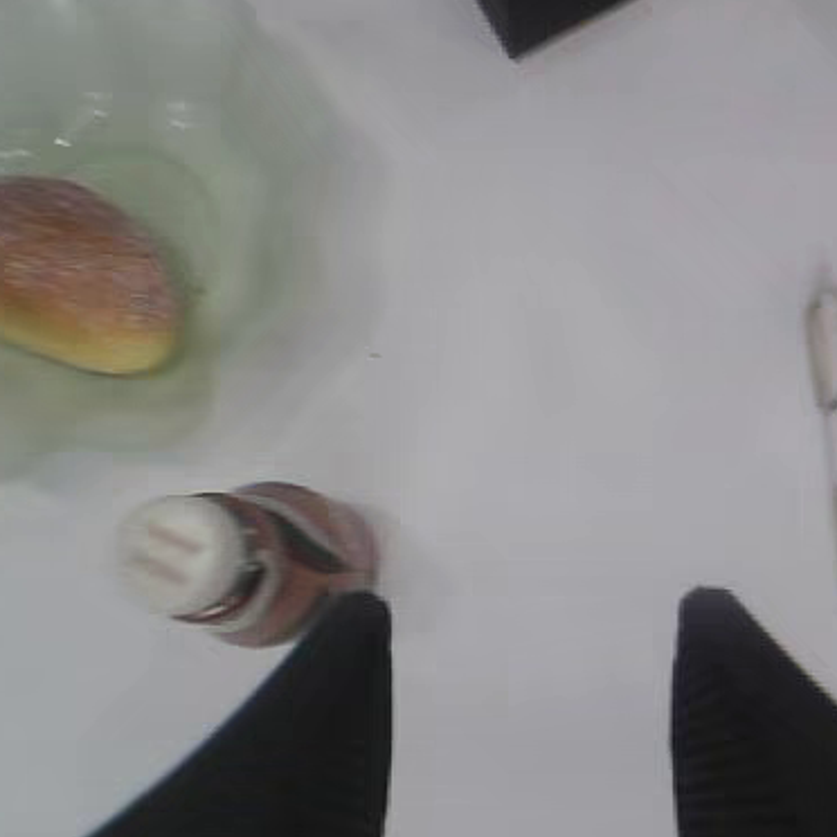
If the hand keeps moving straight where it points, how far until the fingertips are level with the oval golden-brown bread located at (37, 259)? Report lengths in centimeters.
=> 31.3 centimeters
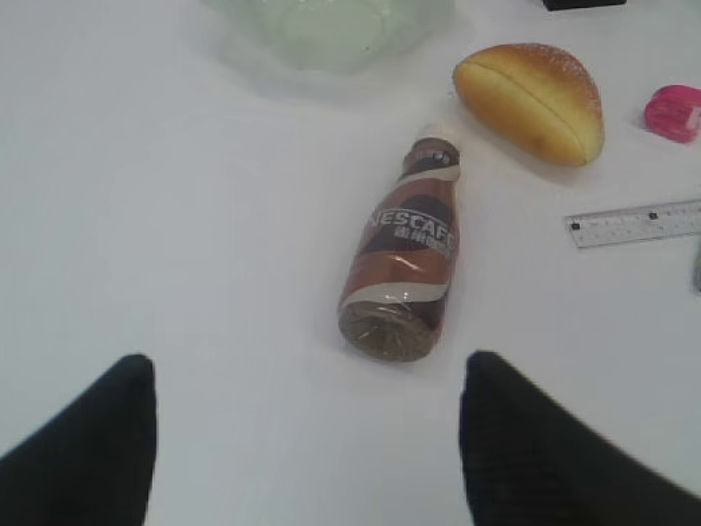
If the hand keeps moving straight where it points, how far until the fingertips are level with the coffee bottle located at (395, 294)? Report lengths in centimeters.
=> 21.1 centimeters
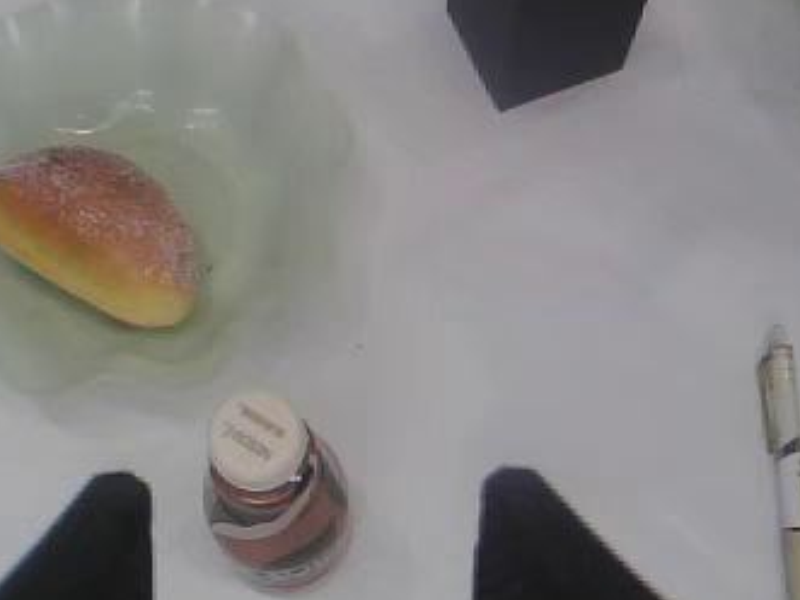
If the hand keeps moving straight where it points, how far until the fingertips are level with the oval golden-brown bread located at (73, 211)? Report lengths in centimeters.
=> 40.3 centimeters
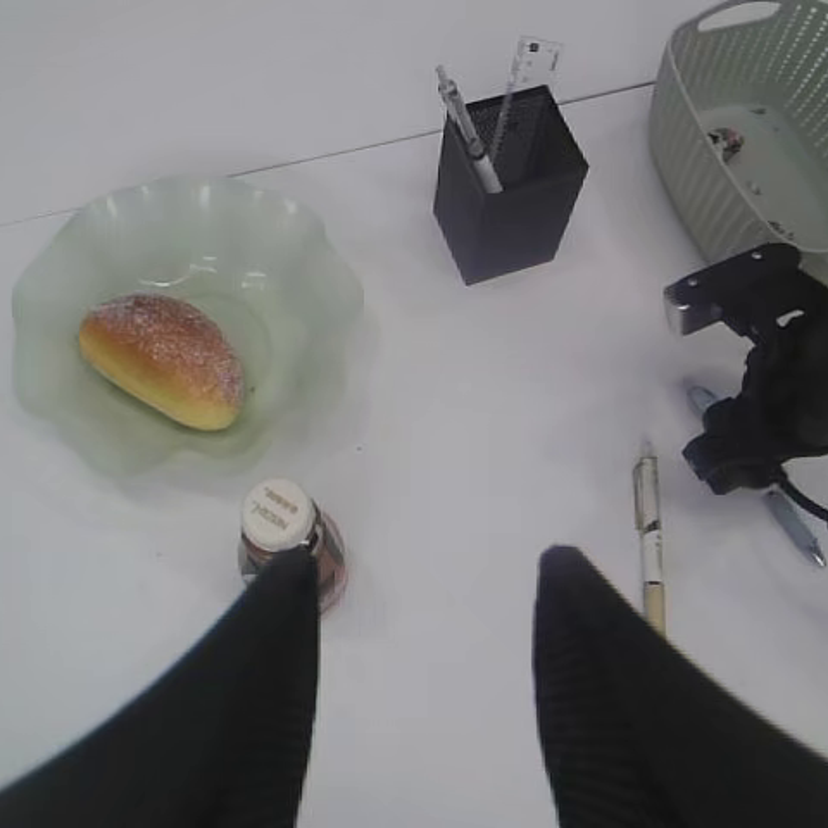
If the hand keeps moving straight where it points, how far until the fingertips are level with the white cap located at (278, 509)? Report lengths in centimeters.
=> 23.0 centimeters
